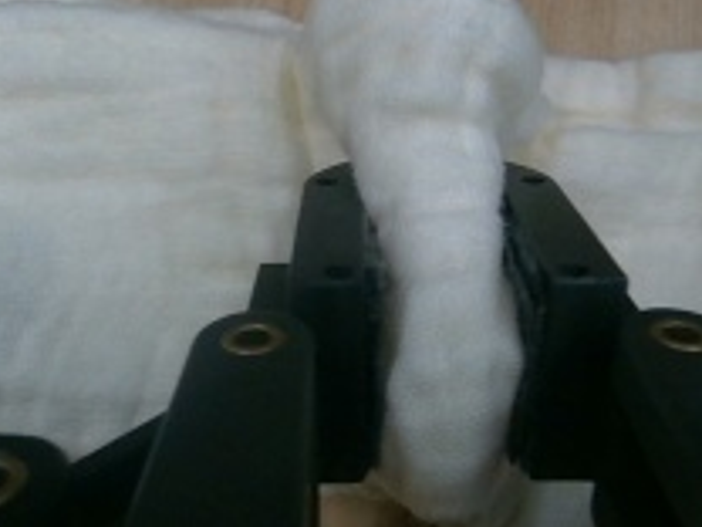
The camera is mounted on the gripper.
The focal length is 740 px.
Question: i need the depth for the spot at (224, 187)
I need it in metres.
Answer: Approx. 0.096 m.

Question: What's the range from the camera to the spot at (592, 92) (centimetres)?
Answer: Approx. 10.7 cm.

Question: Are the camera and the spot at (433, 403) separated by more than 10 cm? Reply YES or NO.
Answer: NO.

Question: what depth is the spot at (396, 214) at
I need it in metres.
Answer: Approx. 0.077 m.

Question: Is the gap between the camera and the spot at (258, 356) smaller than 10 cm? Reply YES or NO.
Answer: YES.

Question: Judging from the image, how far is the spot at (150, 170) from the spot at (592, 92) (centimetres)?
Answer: Approx. 6.4 cm.

